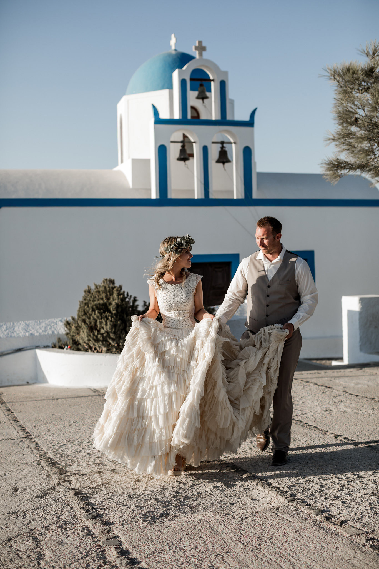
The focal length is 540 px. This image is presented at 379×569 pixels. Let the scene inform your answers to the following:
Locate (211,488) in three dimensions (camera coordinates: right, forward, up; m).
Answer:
(0.15, 3.61, -1.37)

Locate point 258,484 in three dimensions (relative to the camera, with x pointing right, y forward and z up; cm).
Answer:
(47, 364, -135)

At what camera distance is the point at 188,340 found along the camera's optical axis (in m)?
3.88

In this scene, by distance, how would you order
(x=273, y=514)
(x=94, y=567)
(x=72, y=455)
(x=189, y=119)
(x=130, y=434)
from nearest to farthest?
(x=94, y=567) → (x=273, y=514) → (x=130, y=434) → (x=72, y=455) → (x=189, y=119)

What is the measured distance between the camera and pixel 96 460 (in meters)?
4.31

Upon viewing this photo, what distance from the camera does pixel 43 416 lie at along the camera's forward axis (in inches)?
229

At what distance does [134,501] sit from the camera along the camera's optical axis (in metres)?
3.41

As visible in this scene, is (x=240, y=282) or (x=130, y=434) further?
(x=240, y=282)

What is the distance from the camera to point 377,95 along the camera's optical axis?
7.49 meters

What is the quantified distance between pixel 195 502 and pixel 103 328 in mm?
4559

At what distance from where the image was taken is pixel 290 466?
4.01 metres

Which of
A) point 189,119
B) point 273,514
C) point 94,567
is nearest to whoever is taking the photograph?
point 94,567

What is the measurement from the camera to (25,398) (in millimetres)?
6836

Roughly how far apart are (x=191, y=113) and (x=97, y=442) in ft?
36.2

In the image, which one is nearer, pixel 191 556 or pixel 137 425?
pixel 191 556

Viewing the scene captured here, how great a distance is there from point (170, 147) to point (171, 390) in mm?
8076

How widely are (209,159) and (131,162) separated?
5.24 feet

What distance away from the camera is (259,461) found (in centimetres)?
419

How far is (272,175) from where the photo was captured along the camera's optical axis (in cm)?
1270

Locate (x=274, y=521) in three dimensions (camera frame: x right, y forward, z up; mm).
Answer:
(482, 3057, -1343)

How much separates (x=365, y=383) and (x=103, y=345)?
3637 mm

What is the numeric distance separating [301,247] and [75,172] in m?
4.91

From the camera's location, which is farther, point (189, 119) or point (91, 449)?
point (189, 119)
